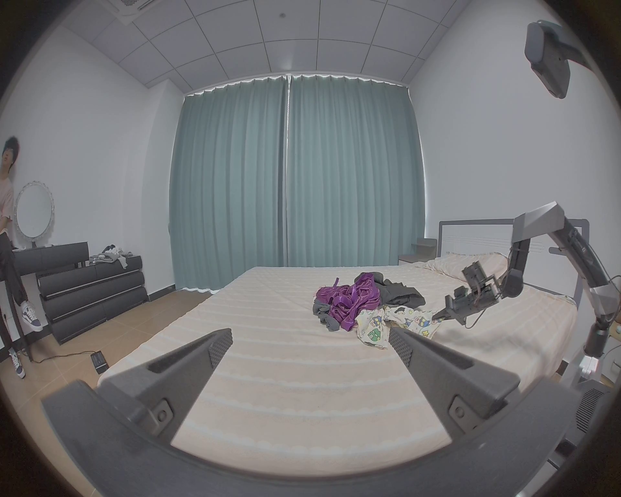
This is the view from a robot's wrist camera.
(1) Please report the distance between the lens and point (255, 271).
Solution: From where the picture was taken, point (255, 271) is about 1.40m away.
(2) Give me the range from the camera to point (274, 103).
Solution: The depth at point (274, 103) is 1.66m.
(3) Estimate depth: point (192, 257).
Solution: In this image, the depth of point (192, 257) is roughly 1.90m.
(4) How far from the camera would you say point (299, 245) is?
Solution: The range from the camera to point (299, 245) is 1.86m.
